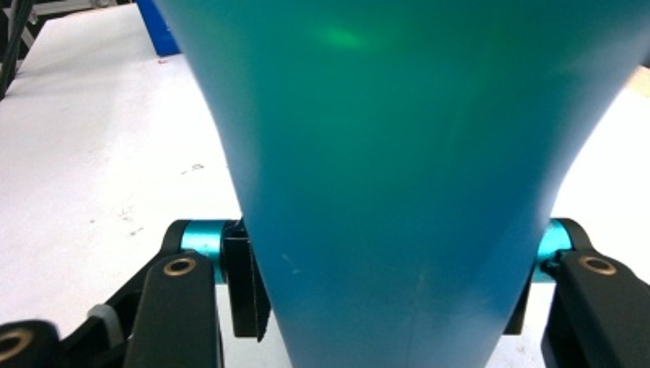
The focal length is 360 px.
How far away does the spot at 160,140 sit from the point where this was shot? 26.7 cm
Which of the spot at 206,215 and the spot at 140,87 is at the greater distance from the camera? The spot at 140,87
Farther one, the spot at 100,316 or the spot at 144,44? The spot at 144,44
Estimate the distance from the camera to the spot at 132,230. 20.6 cm
